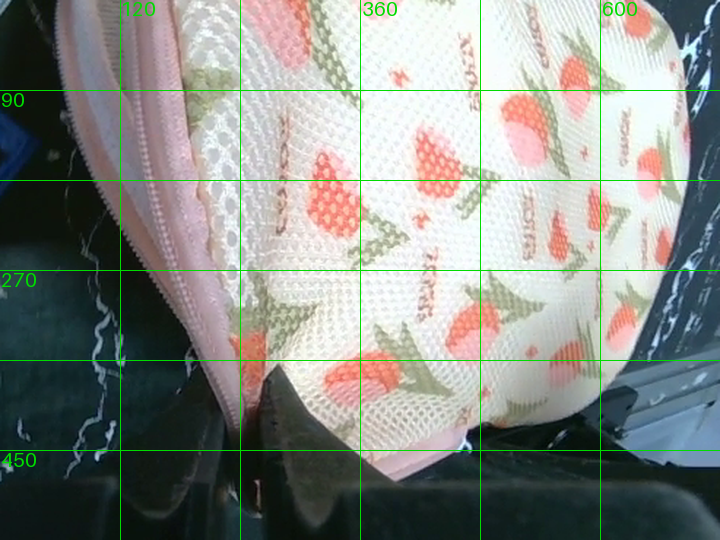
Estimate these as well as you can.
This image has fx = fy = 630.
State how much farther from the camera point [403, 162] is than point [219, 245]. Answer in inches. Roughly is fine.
2in

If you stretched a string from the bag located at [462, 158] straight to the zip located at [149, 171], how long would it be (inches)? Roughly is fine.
4in

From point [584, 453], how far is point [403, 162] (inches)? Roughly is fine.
13in

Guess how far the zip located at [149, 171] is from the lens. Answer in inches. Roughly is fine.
4in

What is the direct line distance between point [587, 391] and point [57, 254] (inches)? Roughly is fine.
9in

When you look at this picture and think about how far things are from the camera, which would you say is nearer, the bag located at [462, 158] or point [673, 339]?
The bag located at [462, 158]

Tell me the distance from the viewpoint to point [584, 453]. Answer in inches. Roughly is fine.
17in

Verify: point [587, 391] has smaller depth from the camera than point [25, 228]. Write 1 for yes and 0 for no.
0

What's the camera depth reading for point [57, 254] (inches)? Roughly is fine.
7in

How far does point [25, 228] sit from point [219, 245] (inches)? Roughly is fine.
3in

